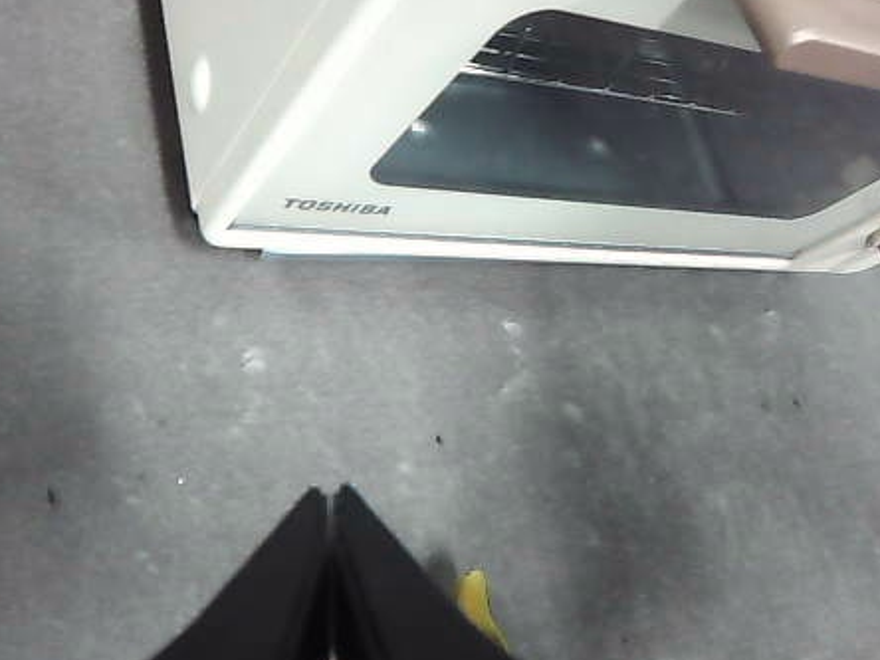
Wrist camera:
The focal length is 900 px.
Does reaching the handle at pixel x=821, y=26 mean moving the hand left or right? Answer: Right
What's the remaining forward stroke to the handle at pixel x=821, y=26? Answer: 110 mm
